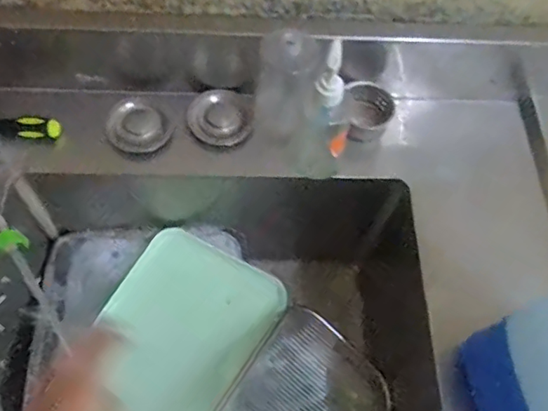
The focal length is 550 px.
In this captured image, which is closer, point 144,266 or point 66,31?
point 66,31

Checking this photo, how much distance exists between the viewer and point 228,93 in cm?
73.5

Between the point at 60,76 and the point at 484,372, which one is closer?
the point at 484,372

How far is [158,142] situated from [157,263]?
0.660ft

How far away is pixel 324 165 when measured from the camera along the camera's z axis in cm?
68.9

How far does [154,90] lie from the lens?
730mm

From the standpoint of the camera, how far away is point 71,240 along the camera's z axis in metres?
0.821

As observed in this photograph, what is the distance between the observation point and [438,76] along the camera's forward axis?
74.5cm

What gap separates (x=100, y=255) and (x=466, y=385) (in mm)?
539

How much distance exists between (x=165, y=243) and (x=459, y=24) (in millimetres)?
505

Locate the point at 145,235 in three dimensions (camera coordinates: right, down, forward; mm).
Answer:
(-197, 46, 841)

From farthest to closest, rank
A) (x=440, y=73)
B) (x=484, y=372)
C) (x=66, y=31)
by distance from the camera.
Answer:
(x=440, y=73), (x=66, y=31), (x=484, y=372)

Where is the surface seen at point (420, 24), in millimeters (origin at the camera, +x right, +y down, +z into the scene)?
(191, -235, 713)

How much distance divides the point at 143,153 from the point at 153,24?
6.41 inches

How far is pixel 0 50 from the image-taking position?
0.660 m

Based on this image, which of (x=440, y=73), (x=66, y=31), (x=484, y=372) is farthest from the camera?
(x=440, y=73)

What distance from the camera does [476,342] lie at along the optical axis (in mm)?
585

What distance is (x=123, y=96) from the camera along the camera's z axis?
2.390 feet

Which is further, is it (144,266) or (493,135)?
(144,266)

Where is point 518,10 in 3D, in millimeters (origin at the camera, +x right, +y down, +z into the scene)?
(318, -253, 713)

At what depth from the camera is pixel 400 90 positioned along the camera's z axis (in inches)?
30.05

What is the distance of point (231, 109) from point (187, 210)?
0.644ft

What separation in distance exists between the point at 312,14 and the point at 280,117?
136 millimetres
